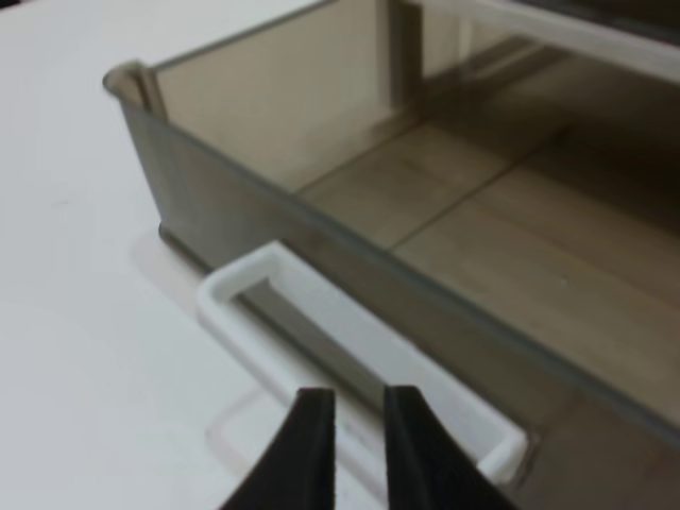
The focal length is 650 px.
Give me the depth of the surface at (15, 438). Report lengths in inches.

That's 10.2 inches.

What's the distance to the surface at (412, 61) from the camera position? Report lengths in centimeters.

It's about 38.5 centimeters away.

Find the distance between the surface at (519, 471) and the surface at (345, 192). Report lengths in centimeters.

The distance is about 20.0 centimeters.

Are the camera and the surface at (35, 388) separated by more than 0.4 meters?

No

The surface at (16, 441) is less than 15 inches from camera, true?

Yes

